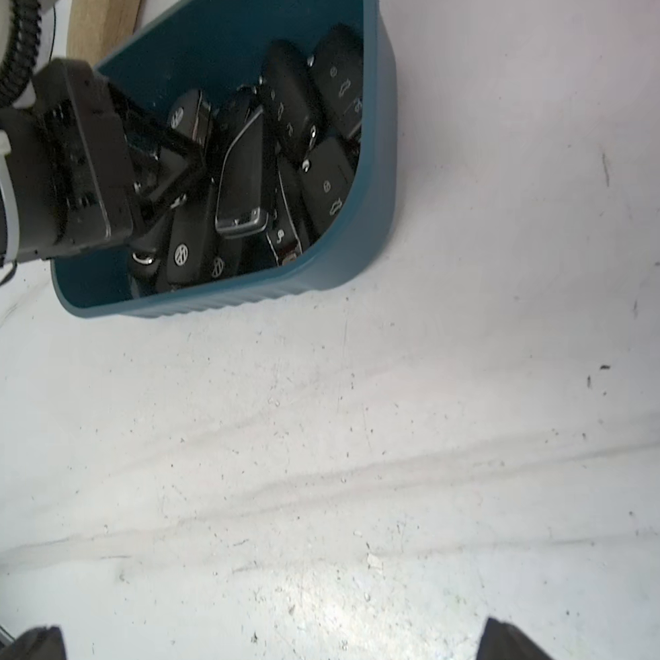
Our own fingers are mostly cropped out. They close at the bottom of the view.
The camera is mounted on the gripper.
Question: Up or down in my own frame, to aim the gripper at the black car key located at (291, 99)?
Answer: up

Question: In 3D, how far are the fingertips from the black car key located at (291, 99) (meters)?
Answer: around 0.269 meters

